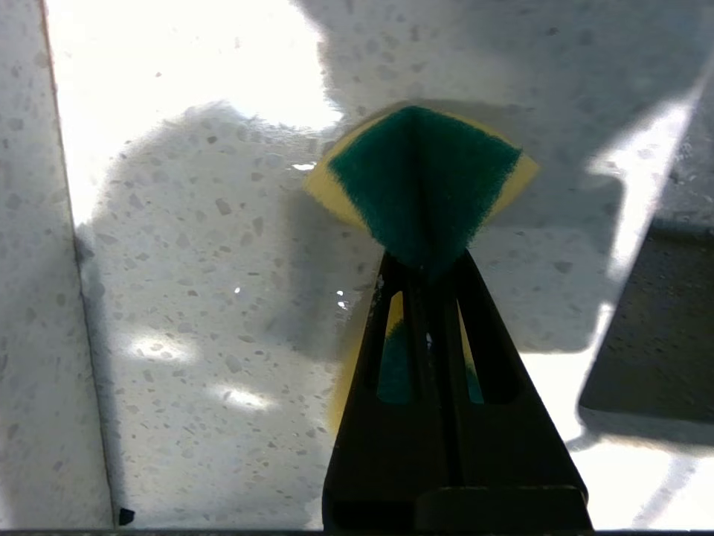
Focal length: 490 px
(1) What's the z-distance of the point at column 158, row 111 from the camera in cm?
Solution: 12.3cm
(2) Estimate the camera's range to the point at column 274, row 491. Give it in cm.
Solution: 17.5cm
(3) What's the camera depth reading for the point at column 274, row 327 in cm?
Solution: 14.6cm
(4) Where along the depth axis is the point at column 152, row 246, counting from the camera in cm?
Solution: 13.8cm
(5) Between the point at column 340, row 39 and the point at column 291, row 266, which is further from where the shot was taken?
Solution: The point at column 291, row 266
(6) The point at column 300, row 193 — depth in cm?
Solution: 12.9cm
